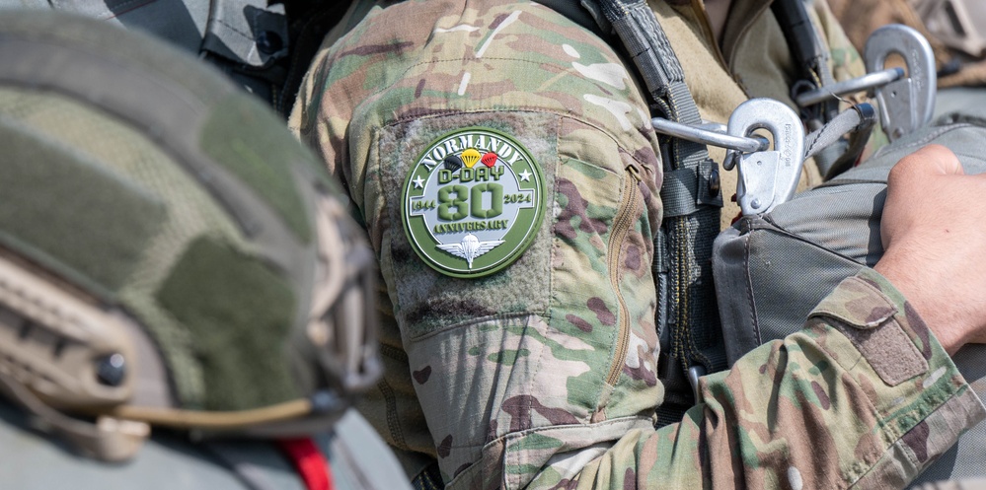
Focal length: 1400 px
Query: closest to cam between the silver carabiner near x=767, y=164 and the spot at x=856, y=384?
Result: The spot at x=856, y=384.
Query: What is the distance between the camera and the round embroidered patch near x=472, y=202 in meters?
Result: 0.753 m.
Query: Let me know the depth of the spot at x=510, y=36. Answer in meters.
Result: 0.795 m.
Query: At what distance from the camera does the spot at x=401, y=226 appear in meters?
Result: 0.768 m.
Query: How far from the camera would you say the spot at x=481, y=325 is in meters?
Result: 0.741 m.
